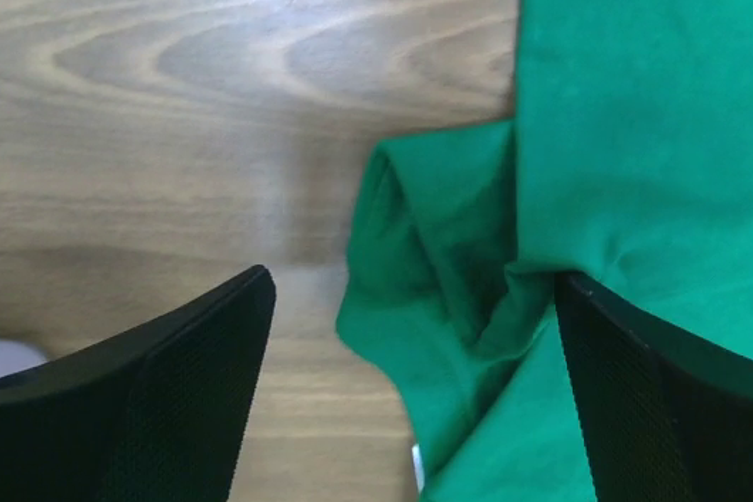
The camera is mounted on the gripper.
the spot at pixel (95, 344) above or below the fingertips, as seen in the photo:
below
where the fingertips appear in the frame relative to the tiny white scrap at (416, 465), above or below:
above
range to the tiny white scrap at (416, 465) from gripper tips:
3.8 inches
